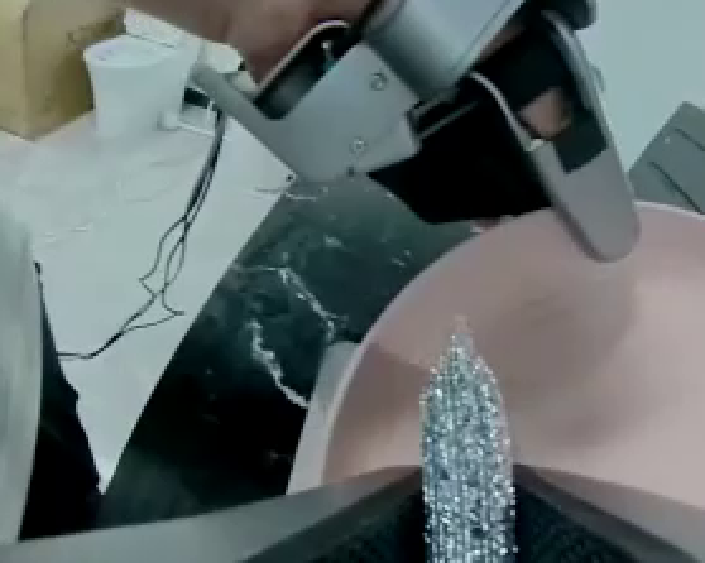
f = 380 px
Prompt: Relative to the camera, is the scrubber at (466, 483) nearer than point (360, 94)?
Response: Yep.

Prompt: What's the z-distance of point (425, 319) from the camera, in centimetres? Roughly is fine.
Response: It's about 15 centimetres away.

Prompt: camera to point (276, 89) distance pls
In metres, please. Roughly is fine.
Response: Somewhere near 0.13 metres.

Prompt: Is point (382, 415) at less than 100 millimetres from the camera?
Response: Nope.

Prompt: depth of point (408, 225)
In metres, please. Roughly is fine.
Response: Point (408, 225) sits about 0.41 metres away.

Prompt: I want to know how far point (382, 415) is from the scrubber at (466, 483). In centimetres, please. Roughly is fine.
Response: I'd say 7 centimetres.

